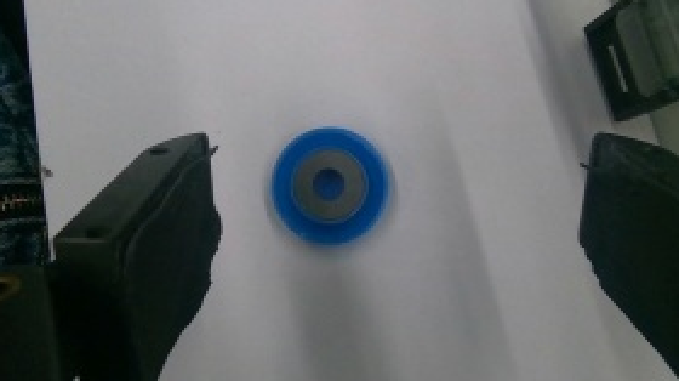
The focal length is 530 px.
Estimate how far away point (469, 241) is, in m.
0.13
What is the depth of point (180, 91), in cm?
14.3
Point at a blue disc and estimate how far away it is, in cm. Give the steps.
Pixel: (328, 173)
Endpoints: (272, 186), (386, 186)
Span in the image = 386 − 272 = 114 px
Physical span ≈ 2.9 cm
Depth = focal length × physical span / span in the image = 530 × 2.9 / 114 = 13.5 cm
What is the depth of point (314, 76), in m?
0.14
